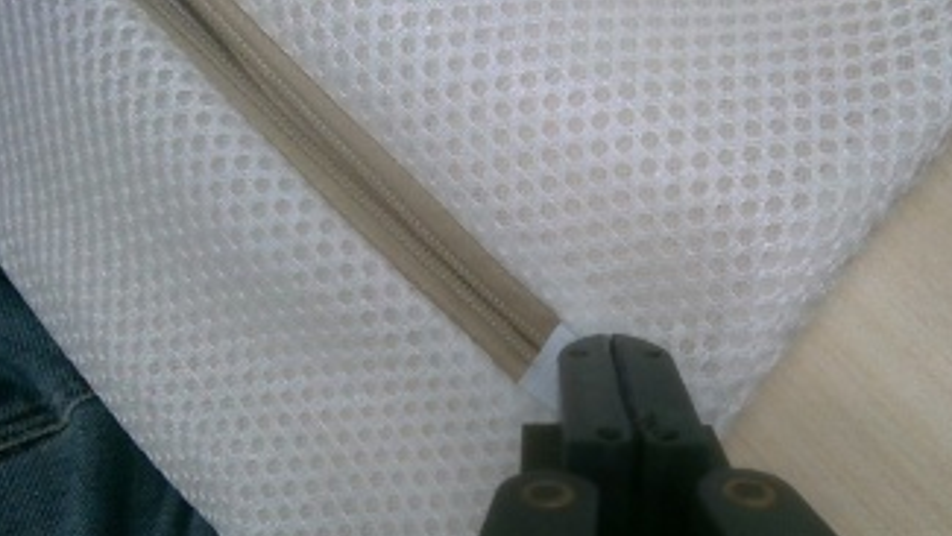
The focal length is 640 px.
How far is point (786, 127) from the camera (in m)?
0.102
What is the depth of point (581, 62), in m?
0.110
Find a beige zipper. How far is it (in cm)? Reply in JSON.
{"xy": [385, 203], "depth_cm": 10.0}
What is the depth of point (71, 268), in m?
0.125
